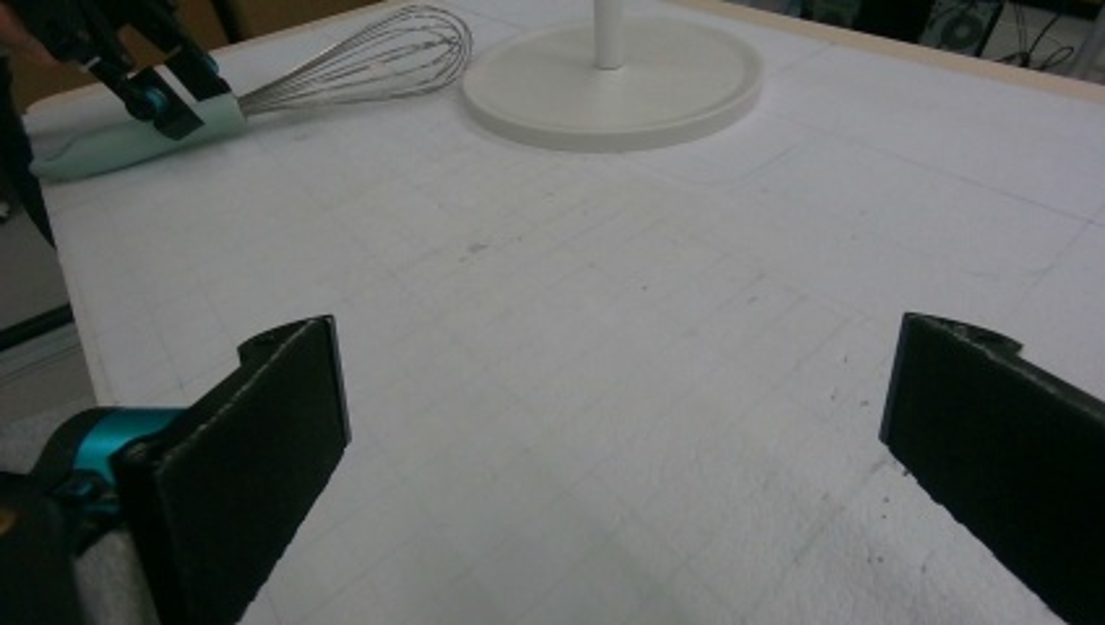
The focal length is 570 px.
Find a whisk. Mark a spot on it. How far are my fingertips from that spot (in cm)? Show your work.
Where the fingertips would meet: at (597, 345), depth ≈ 11.2 cm
Whisk: at (400, 58), depth ≈ 47.0 cm
Ahead = object depth − fingertip depth = 47.0 − 11.2 = 35.8 cm
Right of the fingertips ≈ -13.6 cm
Down from the fingertips ≈ -21.8 cm
Distance = √(ahead² + right² + down²) = √(35.8² + (-13.6)² + (-21.8)²) = 44.1 cm
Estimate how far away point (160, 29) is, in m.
0.356
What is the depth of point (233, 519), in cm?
6.4
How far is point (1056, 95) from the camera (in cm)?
33.8
